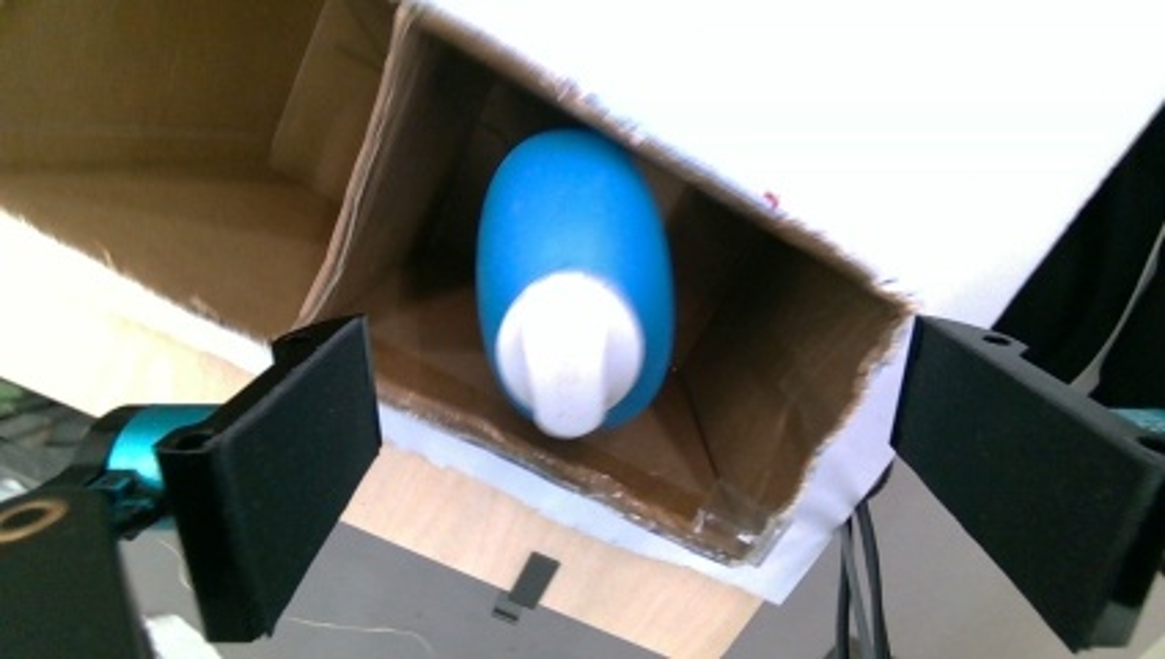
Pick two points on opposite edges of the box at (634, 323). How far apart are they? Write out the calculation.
Real span ≈ 15.1 cm
Opposite edges: (354, 174), (834, 430)
Span in the image = sqrt((834 - 354)^2 + (430 - 174)^2) = 544 px
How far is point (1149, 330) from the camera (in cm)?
38.4
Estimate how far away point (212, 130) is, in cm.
25.0
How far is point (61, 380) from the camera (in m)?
0.360
